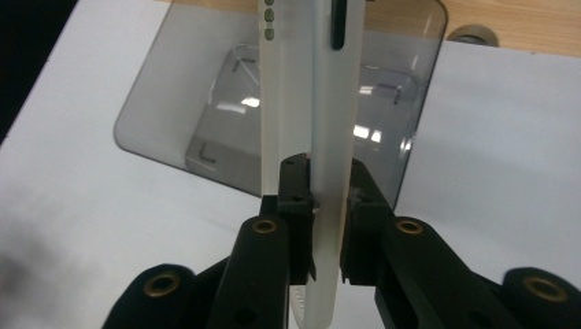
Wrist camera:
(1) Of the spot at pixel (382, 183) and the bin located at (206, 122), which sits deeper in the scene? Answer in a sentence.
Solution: Of the spot at pixel (382, 183) and the bin located at (206, 122), the one sitting further away is the bin located at (206, 122).
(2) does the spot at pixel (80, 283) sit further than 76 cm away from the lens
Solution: No
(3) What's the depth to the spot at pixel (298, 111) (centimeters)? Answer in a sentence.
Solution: The spot at pixel (298, 111) is at a depth of 17.3 cm.
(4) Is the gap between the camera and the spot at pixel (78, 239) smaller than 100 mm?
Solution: No
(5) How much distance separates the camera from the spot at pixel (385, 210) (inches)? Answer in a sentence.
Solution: From where the picture was taken, the spot at pixel (385, 210) is about 3.0 in away.
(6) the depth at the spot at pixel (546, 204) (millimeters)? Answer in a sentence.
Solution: The range from the camera to the spot at pixel (546, 204) is 240 mm.
